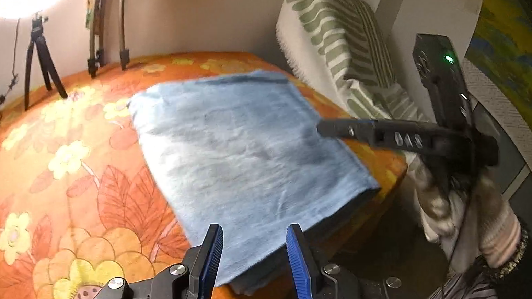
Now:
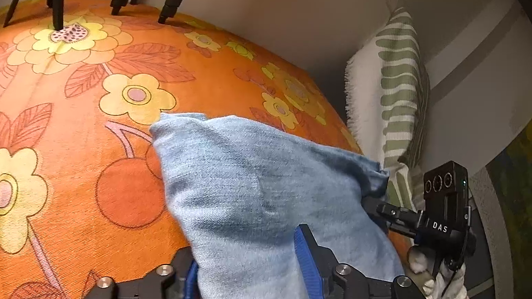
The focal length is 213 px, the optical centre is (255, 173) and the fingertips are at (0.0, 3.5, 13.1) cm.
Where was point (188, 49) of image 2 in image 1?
[144, 77]
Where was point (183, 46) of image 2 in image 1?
[140, 77]
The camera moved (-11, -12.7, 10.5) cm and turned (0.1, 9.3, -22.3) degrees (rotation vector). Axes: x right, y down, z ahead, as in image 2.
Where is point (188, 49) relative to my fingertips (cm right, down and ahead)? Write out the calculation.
Match in image 1: (144, 77)
Lens distortion: too large to triangulate
Estimated depth ~ 23.4 cm
Right of the camera ~ -8.8 cm
Down from the camera ~ -16.2 cm
Offset = (right, down, depth) - fingertips = (-8.8, -16.2, 23.4) - (0.0, 3.5, 13.1) = (-8.8, -19.7, 10.3) cm
Between the fingers? no
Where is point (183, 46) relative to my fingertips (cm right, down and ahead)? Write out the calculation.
Match in image 1: (140, 77)
Lens distortion: too large to triangulate
Estimated depth ~ 23.1 cm
Right of the camera ~ -9.5 cm
Down from the camera ~ -16.6 cm
Offset = (right, down, depth) - fingertips = (-9.5, -16.6, 23.1) - (0.0, 3.5, 13.1) = (-9.5, -20.1, 10.0) cm
Between the fingers? no
